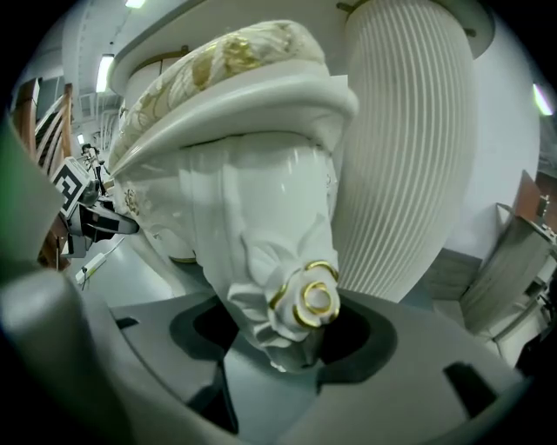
### How much is the distance from point column 378, row 125 to point column 383, row 193 in millimeters?
111

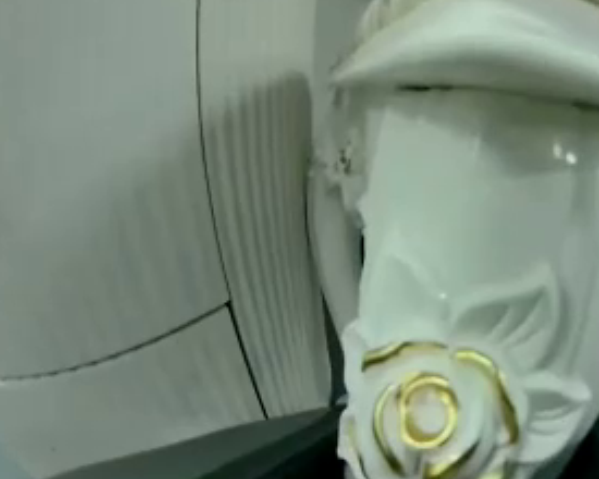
### How much is the distance from point column 194, row 279 to point column 301, row 173 in millimeters?
109

